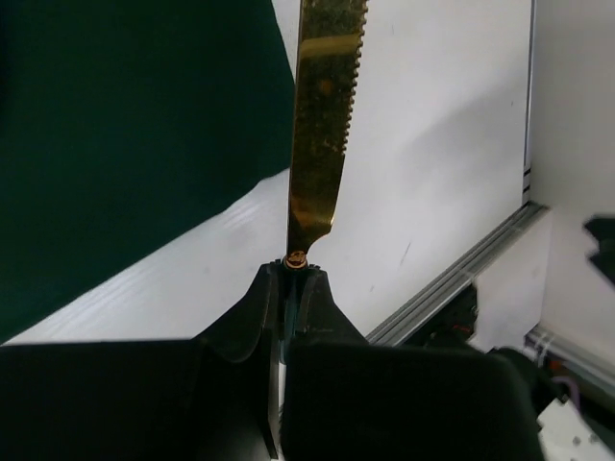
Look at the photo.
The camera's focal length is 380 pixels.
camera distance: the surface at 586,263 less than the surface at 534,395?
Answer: no
